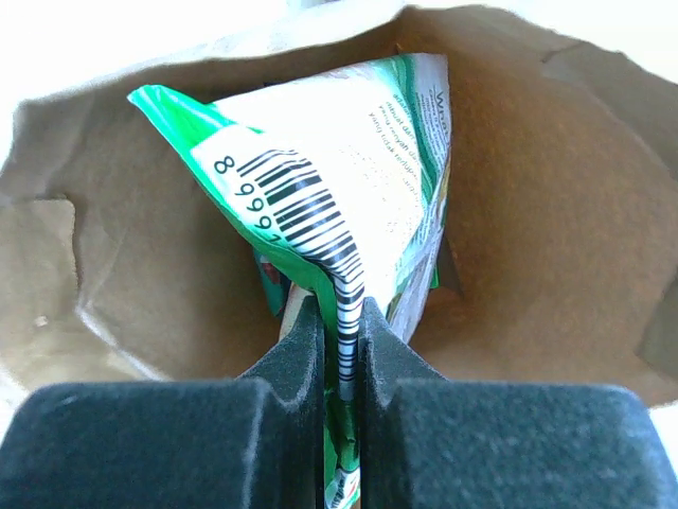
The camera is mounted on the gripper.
1. camera distance: the point at [30, 44] less than the point at [322, 95]? Write 1 for yes and 0 for no.
0
2. Distance of the point at [331, 212] from the lens?
Roughly 10.6 cm.
3. From the point at [322, 99], how far is the point at [352, 152]?
1.8 cm or so.
